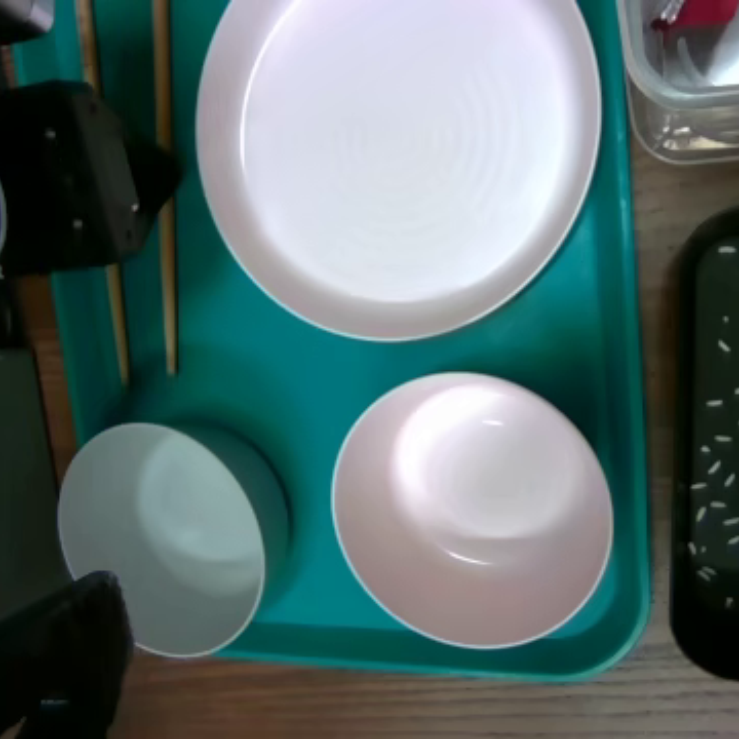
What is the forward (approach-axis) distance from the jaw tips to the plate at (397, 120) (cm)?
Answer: 25.1 cm or so.
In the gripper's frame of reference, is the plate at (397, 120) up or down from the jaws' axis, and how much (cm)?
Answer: In the end effector's frame, the vertical correction needed to align with the plate at (397, 120) is 4.8 cm up.
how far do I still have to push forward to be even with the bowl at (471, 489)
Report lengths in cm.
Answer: 18.7 cm more.
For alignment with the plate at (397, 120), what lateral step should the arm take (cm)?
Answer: For the plate at (397, 120): 2.3 cm to the left.
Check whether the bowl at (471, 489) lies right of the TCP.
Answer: Yep.
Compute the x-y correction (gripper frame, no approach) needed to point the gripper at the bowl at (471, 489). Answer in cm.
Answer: To center the bowl at (471, 489) on the tool axis, the gripper moves 1.1 cm to the right and 11.0 cm down.
